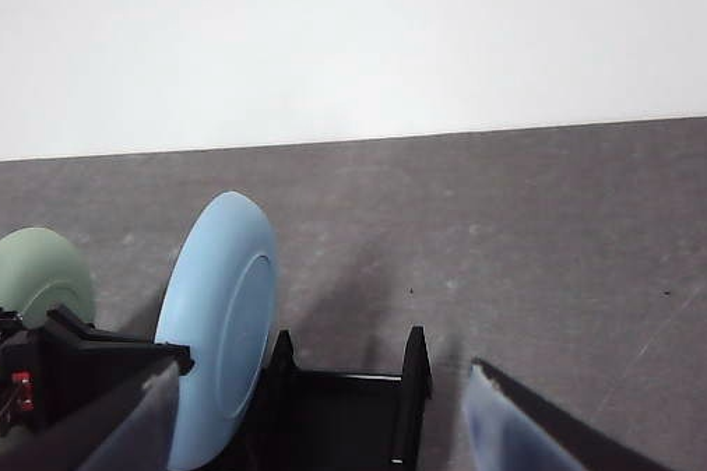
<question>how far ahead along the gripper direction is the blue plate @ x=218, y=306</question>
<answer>Ignoring sideways offset, the blue plate @ x=218, y=306 is ahead of the fingertips along the tool axis by 9.0 in.</answer>
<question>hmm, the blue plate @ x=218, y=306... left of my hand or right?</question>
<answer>Relative to the gripper, the blue plate @ x=218, y=306 is on the left.</answer>
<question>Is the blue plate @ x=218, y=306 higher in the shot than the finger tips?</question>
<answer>Yes.</answer>
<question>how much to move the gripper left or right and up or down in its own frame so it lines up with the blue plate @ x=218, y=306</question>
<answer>To center the blue plate @ x=218, y=306 on the tool axis, the gripper moves 2.5 in to the left and 3.8 in down.</answer>
